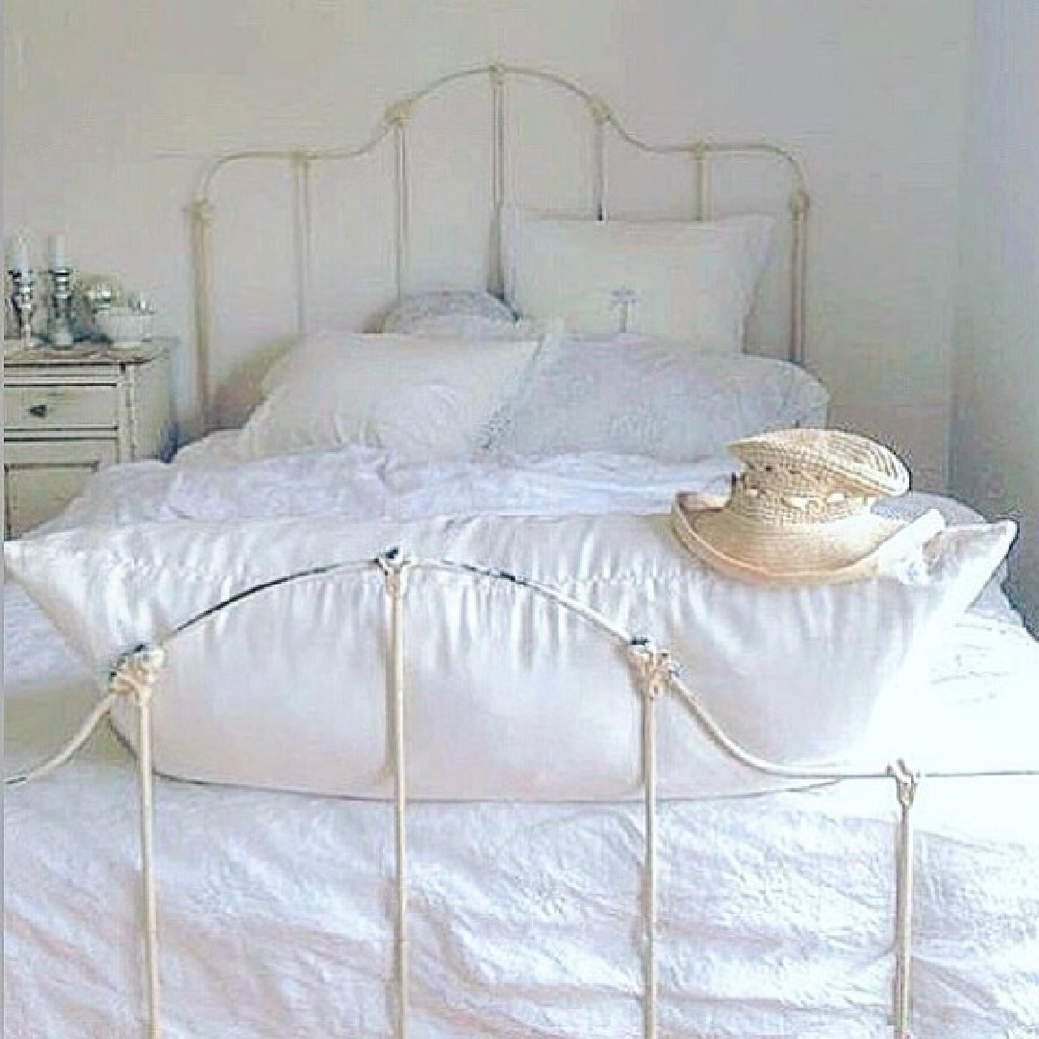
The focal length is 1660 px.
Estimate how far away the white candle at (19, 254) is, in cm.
356.2
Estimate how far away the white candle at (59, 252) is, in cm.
359.2
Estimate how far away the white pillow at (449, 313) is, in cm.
341.3
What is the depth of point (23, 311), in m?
3.52
